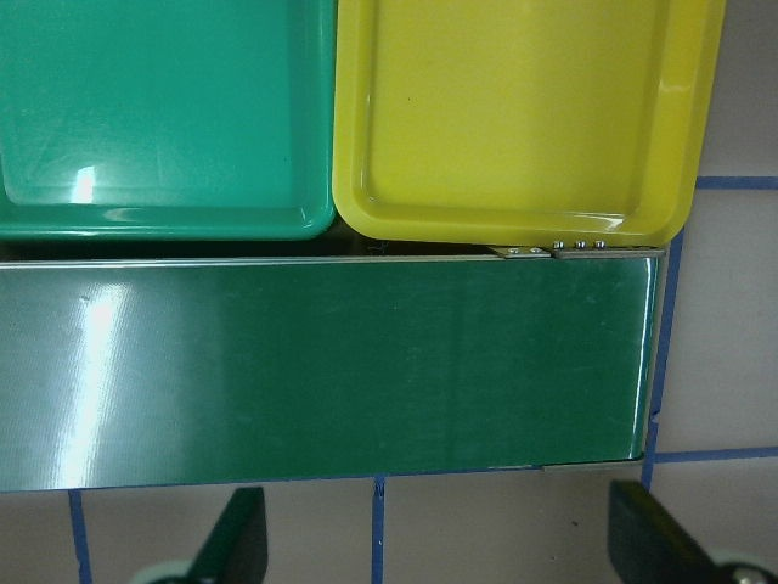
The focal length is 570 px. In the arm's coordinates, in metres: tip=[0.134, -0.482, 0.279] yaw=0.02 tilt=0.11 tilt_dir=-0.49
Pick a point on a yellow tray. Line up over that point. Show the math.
Yellow tray: pixel (506, 122)
Where the gripper would land: (378, 327)
Offset right in the image ≈ 0.103 m
Offset up in the image ≈ 0.136 m
Image right, in the arm's axes = (cos(yaw), sin(yaw)) = (cos(0.02), sin(0.02)) = (1.000, 0.020)
Image up, in the arm's axes = (-sin(yaw), cos(yaw)) = (-0.020, 1.000)
Move = offset right · image right + offset up · image up = 0.103 · (1.000, 0.020) + 0.136 · (-0.020, 1.000) = (0.100, 0.138) m
Goal = tip + move = (0.134, -0.482) + (0.100, 0.138) = (0.234, -0.344) m
Length of the move = √(0.100² + 0.138²) = 0.170 m
Already lined up (within 0.02 m)? 0.170 ≥ 0.02, so no
